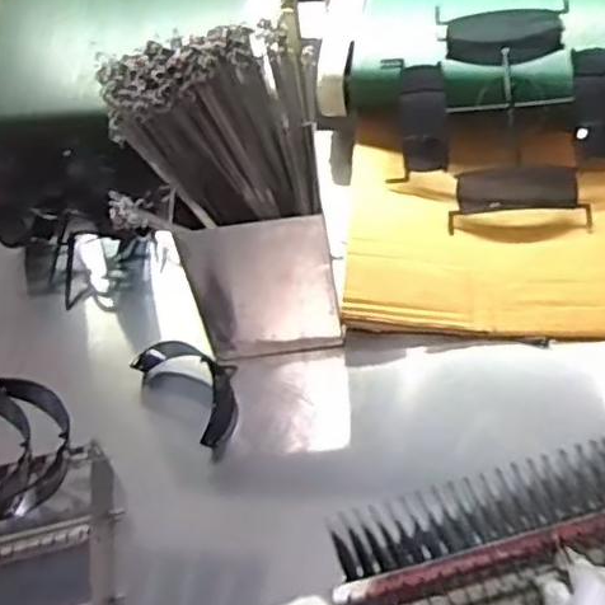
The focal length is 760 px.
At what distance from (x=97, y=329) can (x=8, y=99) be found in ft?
1.225

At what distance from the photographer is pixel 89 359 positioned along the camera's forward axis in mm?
935

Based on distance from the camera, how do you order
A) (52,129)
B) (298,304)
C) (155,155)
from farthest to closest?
(52,129), (298,304), (155,155)

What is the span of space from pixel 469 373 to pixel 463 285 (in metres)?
0.120

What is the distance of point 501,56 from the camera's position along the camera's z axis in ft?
3.275

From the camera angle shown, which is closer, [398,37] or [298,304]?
[298,304]

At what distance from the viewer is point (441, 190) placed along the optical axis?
975mm

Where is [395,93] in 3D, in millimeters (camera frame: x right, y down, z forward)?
(127, -282, 1026)

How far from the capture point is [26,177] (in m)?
1.000

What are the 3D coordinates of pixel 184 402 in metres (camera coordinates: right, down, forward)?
(-0.134, 0.114, 0.882)

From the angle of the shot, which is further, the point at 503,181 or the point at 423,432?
the point at 503,181

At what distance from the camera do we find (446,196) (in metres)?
0.972

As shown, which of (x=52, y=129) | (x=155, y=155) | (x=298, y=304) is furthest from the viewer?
(x=52, y=129)

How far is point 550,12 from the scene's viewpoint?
3.329 ft

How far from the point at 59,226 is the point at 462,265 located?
533 mm

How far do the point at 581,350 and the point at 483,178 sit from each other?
26.0cm

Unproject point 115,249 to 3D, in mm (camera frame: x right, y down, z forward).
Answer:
(-257, -73, 1064)

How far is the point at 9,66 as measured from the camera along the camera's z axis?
43.88 inches

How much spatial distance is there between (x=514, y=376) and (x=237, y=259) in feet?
1.142

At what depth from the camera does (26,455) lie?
0.732m

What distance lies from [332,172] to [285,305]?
1.142 feet

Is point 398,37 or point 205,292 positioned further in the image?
point 398,37

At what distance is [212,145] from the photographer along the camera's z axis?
2.545 ft
